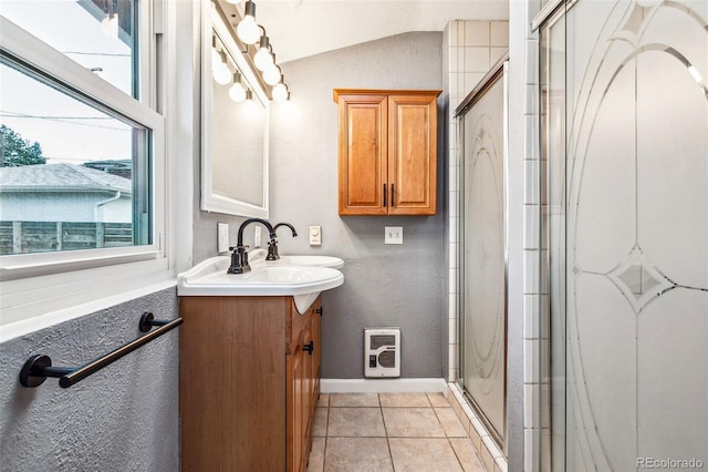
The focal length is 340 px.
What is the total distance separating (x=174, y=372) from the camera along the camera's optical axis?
1.07 meters

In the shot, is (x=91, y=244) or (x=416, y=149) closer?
(x=91, y=244)

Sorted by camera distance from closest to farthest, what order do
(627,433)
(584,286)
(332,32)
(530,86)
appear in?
1. (627,433)
2. (584,286)
3. (530,86)
4. (332,32)

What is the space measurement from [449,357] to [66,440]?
6.30 feet

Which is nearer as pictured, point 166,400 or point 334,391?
point 166,400

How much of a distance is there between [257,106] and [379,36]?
97 centimetres

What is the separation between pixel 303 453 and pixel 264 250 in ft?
3.79

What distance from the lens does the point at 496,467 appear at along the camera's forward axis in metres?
1.43

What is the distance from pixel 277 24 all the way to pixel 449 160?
4.23ft

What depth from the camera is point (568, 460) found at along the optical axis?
3.11 feet

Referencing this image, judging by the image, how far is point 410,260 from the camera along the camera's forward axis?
230 cm

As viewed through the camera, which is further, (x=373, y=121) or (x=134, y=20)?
(x=373, y=121)

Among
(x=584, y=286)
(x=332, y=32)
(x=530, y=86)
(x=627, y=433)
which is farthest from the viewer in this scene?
(x=332, y=32)

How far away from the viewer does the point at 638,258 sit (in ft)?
2.32

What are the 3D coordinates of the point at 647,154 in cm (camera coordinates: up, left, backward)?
(16, -59, -68)

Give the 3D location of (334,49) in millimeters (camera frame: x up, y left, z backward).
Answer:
(1245, 129, -2264)

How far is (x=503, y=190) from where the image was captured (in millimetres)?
1516

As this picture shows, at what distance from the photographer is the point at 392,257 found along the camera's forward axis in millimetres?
2295

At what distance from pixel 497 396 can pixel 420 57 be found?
2.09 metres

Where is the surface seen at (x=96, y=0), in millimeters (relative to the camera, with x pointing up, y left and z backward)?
(613, 671, -884)

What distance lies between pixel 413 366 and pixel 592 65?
1.96m

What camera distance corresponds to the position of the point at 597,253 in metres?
0.83

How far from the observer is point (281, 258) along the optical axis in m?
2.12
